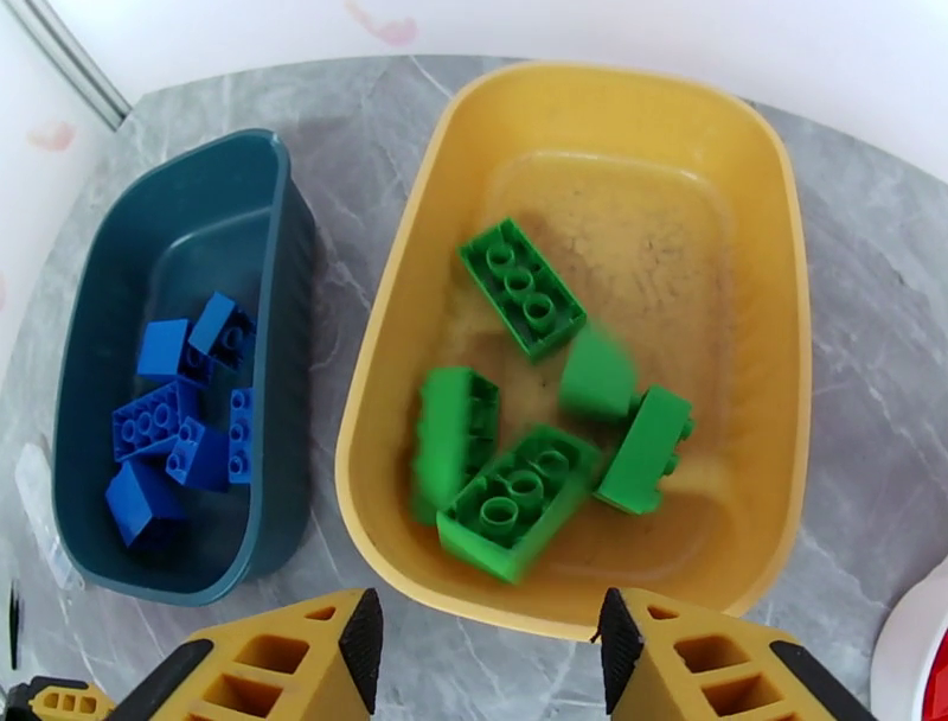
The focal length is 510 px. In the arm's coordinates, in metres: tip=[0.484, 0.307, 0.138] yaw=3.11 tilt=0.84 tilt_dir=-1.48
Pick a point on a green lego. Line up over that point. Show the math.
Green lego: at (535, 304)
Spot straight below the gripper: (529, 575)
Gap right in the picture ≈ 0.006 m
Gap up in the picture ≈ 0.113 m
Picture right, in the arm's axes = (cos(yaw), sin(yaw)) = (cos(3.11), sin(3.11)) = (-1.000, 0.032)
Picture up, in the arm's axes = (-sin(yaw), cos(yaw)) = (-0.032, -1.000)
Move = gap right · picture right + gap up · picture up = 0.006 · (-1.000, 0.032) + 0.113 · (-0.032, -1.000) = (-0.010, -0.113) m
New position = tip + move = (0.484, 0.307) + (-0.010, -0.113) = (0.474, 0.194) m
Length of the move = √((-0.010)² + (-0.113)²) = 0.113 m
Lined up to begin with (within 0.02 m)? 0.113 ≥ 0.02, so no
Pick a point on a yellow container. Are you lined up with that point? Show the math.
Yellow container: at (649, 184)
Spot straight below the gripper: (529, 575)
Gap right in the picture ≈ 0.074 m
Gap up in the picture ≈ 0.193 m
Picture right, in the arm's axes = (cos(yaw), sin(yaw)) = (cos(3.11), sin(3.11)) = (-1.000, 0.032)
Picture up, in the arm's axes = (-sin(yaw), cos(yaw)) = (-0.032, -1.000)
Move = gap right · picture right + gap up · picture up = 0.074 · (-1.000, 0.032) + 0.193 · (-0.032, -1.000) = (-0.080, -0.191) m
New position = tip + move = (0.484, 0.307) + (-0.080, -0.191) = (0.404, 0.116) m
Length of the move = √((-0.080)² + (-0.191)²) = 0.207 m
Lined up (within 0.02 m)? 0.207 ≥ 0.02, so no
